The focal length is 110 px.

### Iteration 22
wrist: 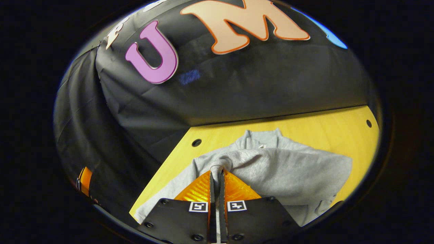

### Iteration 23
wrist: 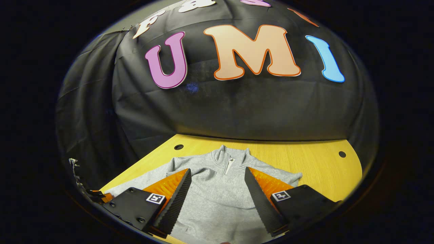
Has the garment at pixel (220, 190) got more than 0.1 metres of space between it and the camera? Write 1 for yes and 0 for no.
1
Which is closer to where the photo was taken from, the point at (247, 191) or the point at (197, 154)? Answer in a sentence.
In the comparison between the point at (247, 191) and the point at (197, 154), the closer to the camera is the point at (247, 191).
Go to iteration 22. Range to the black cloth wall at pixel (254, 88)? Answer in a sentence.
Along the camera's viewing axis, the black cloth wall at pixel (254, 88) is 0.348 metres out.
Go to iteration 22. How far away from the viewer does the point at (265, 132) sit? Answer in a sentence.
The z-distance from the camera to the point at (265, 132) is 0.373 metres.
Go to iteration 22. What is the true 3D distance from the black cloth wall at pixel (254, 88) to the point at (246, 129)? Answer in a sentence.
distance from the black cloth wall at pixel (254, 88) to the point at (246, 129) is roughly 0.182 metres
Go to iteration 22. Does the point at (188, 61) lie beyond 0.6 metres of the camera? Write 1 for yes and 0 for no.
0
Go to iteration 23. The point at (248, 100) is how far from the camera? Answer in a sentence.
Relative to the camera, the point at (248, 100) sits at a depth of 0.420 metres.
